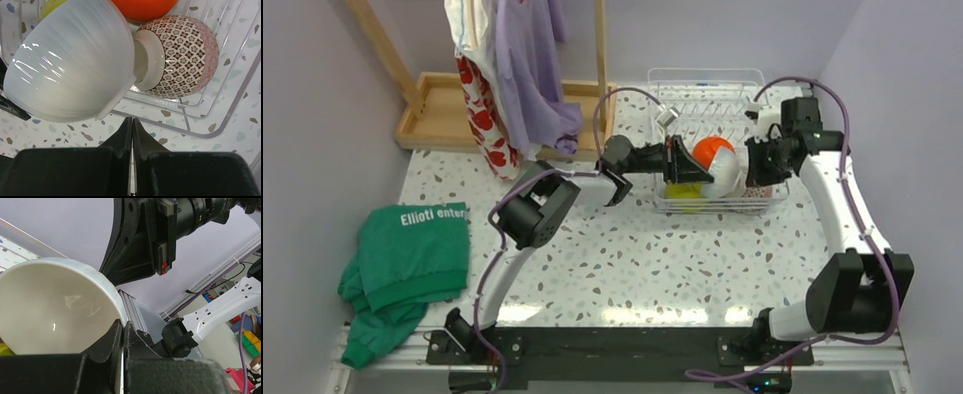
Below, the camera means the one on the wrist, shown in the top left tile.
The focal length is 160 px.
- please estimate depth for the patterned bowl at (183, 53)
Report lengths in centimeters.
= 17.5
- Which one is farther, camera-wise: the point at (165, 64) or the point at (95, 61)?
= point at (165, 64)
- What's the camera's distance to the point at (73, 29), in centimeters?
= 9.3
- Compare the depth of the point at (214, 110) and the point at (185, 83); which is closer to the camera?
= point at (185, 83)
- Determine whether the point at (119, 25) or the point at (211, 134) is closer to the camera.
= point at (119, 25)
- What distance separates the point at (185, 83) from the patterned bowl at (183, 53), in centimeters?
= 3.7
